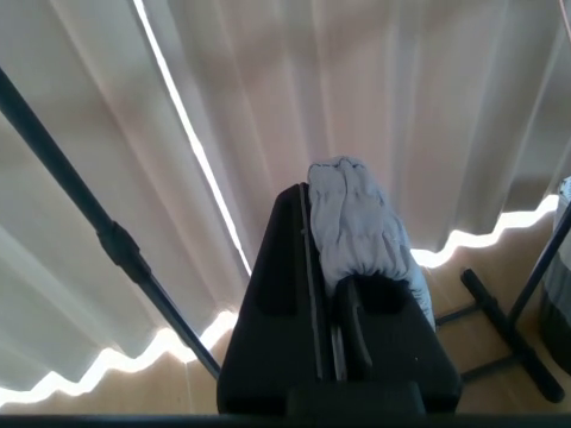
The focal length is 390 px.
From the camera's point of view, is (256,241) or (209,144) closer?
(209,144)

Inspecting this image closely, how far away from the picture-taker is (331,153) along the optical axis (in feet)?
2.79

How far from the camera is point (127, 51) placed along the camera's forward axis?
1.986 feet

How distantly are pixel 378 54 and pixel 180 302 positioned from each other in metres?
0.78

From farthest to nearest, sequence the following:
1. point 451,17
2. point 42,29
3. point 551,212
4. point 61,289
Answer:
point 551,212 → point 61,289 → point 451,17 → point 42,29

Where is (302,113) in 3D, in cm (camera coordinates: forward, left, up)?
(76.8, -3.4, 20.0)

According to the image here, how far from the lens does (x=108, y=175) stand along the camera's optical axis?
730 millimetres

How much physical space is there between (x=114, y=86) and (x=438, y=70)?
0.62 metres

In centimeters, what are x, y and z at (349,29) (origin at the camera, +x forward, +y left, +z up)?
(68.0, -11.2, 32.7)

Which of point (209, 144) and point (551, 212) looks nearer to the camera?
point (209, 144)

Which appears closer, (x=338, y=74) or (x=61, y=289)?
(x=338, y=74)

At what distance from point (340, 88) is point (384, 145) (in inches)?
7.63

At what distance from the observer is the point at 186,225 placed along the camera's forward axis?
2.886ft

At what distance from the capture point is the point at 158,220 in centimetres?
83.9

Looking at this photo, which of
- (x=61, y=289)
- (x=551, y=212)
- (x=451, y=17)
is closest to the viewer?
(x=451, y=17)

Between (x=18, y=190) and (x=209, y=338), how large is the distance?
63.5cm

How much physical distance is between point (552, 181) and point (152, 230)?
1134 millimetres

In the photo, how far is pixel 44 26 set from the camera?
1.788 ft

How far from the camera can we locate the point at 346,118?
0.81m

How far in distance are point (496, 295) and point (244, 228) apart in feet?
2.57

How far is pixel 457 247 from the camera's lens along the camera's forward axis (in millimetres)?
1228

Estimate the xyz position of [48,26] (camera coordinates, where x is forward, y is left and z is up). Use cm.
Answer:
(54.7, 33.8, 26.7)

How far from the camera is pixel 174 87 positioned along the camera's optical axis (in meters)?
0.66
